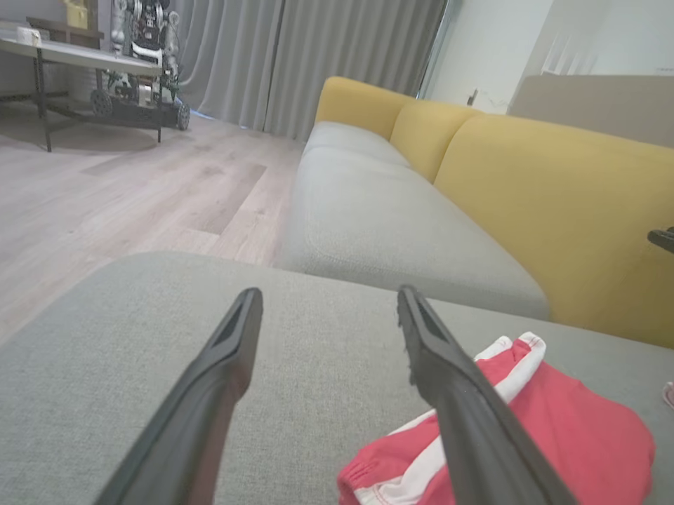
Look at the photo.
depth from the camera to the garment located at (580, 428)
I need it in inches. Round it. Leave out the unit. 11
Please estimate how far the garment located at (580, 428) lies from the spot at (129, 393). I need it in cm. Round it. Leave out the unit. 36
